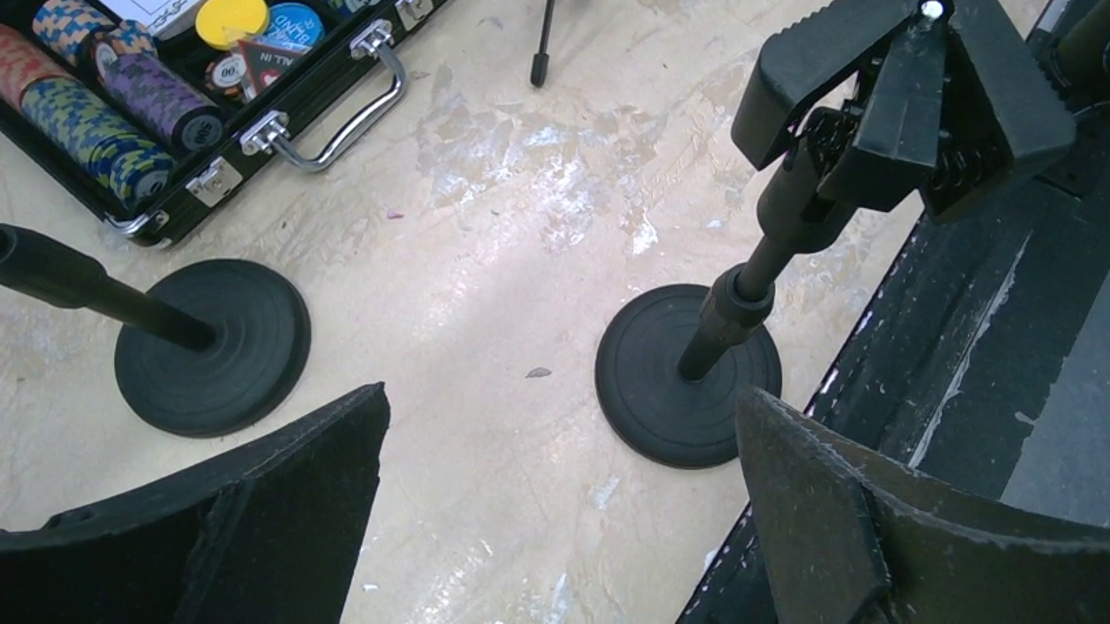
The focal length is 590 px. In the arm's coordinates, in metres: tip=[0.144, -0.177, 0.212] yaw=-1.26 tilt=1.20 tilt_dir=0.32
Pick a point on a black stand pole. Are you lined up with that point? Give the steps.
Black stand pole: pixel (216, 334)
Going straight down, the gripper lands at: (580, 466)
Gap right in the picture ≈ -0.214 m
Gap up in the picture ≈ 0.072 m
Picture right, in the arm's axes = (cos(yaw), sin(yaw)) = (cos(-1.26), sin(-1.26)) = (0.306, -0.952)
Picture up, in the arm's axes = (-sin(yaw), cos(yaw)) = (0.952, 0.306)
Move = gap right · picture right + gap up · picture up = -0.214 · (0.306, -0.952) + 0.072 · (0.952, 0.306) = (0.003, 0.226) m
Target = tip + move = (0.144, -0.177) + (0.003, 0.226) = (0.147, 0.049) m
Distance to move = √(0.003² + 0.226²) = 0.226 m
Lined up (within 0.02 m)? 0.226 ≥ 0.02, so no
